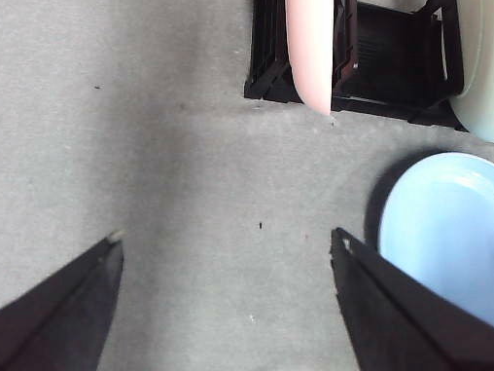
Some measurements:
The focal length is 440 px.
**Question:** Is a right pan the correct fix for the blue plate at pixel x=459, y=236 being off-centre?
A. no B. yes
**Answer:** B

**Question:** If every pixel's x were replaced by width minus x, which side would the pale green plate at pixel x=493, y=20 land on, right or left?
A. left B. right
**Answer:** A

